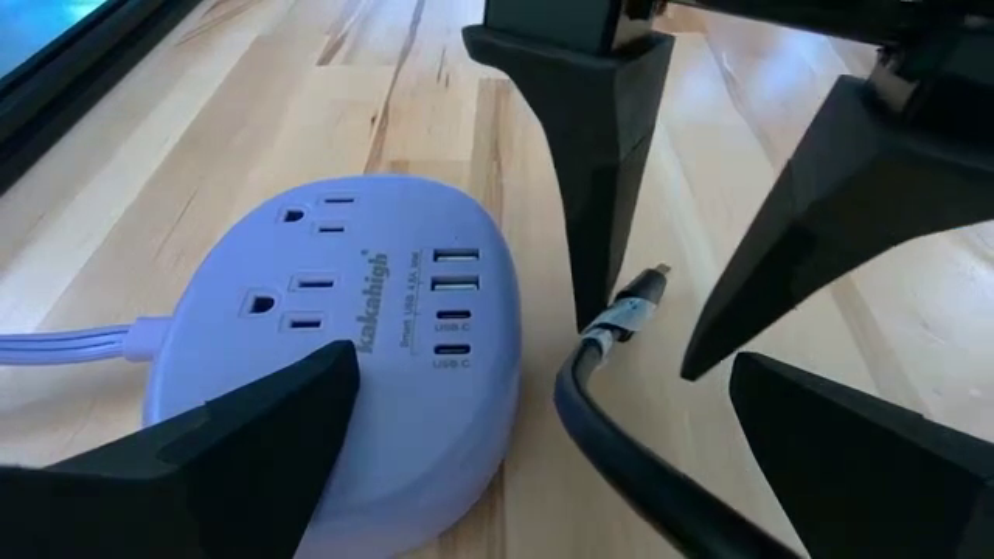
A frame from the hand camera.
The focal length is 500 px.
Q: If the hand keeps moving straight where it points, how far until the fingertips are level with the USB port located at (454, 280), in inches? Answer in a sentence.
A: Moving straight along its axis, the tool tip reaches the level of the USB port located at (454, 280) after 1.5 inches.
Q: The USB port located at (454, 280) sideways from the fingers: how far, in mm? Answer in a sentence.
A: The off-center distance of the USB port located at (454, 280) from the gripper centerline is 24 millimeters left.
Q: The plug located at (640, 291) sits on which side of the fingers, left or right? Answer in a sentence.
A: With respect to the fingers, the plug located at (640, 291) is located on the right.
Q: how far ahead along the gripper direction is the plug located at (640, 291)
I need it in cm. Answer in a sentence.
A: Only counting the approach direction, the plug located at (640, 291) is forward of the fingertip plane by 4.6 centimeters.
